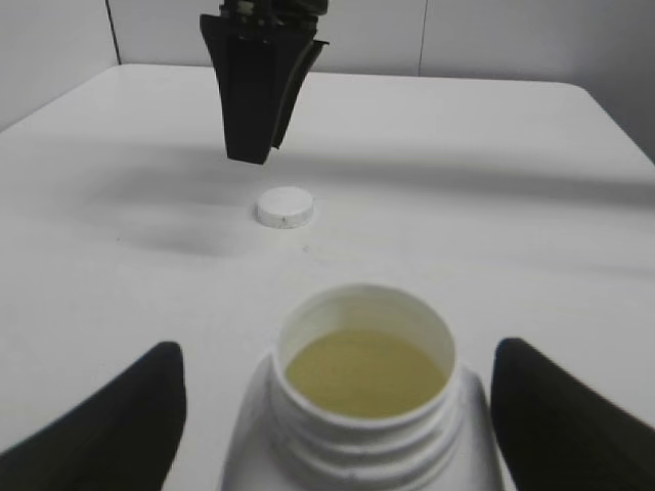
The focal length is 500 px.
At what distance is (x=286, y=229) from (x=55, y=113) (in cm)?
34.2

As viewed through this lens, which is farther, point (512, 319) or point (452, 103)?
point (452, 103)

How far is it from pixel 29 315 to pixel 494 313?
265mm

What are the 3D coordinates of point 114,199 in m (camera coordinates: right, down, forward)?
(-0.166, -0.022, 0.393)

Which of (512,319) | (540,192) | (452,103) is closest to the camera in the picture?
(512,319)

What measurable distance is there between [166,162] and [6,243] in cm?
14.7

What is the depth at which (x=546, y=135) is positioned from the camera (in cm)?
51.0

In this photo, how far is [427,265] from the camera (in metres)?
0.328

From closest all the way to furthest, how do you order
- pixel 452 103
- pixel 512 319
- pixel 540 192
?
pixel 512 319, pixel 540 192, pixel 452 103

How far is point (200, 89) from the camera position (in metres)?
0.615

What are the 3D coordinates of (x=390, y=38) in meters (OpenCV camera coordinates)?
(0.082, -0.248, 0.657)

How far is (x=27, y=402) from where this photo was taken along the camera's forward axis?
0.238 metres

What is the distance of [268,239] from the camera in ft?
1.154

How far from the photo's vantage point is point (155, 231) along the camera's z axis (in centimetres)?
35.8

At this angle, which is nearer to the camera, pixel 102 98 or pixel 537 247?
pixel 537 247

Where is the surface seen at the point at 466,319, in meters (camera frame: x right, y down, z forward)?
(0.079, 0.052, 0.286)

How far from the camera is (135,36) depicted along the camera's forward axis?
2.280 ft

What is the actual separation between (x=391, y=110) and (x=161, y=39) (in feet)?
1.147

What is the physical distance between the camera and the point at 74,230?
358 millimetres

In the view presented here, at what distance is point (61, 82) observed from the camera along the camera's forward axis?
0.592 meters

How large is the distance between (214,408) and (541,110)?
49.2 cm

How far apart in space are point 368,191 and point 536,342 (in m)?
0.183

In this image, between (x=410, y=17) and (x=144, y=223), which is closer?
(x=144, y=223)
